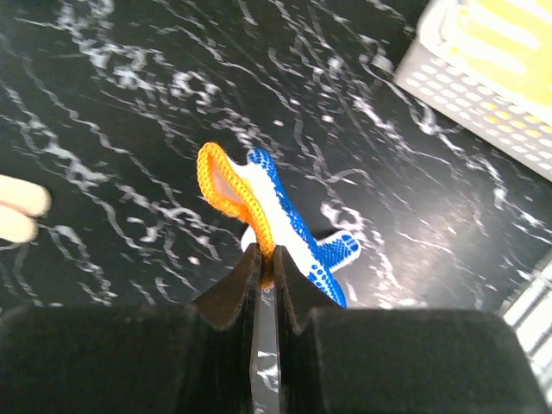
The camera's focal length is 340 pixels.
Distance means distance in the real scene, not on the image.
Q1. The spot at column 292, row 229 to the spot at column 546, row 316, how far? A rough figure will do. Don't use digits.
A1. Three hundred twenty-three millimetres

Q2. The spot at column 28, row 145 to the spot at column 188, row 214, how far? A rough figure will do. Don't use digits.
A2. One hundred sixty-seven millimetres

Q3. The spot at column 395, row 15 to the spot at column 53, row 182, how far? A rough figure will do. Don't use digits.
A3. Three hundred seventy-five millimetres

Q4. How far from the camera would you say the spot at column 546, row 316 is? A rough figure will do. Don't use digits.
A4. Three hundred thirty-four millimetres

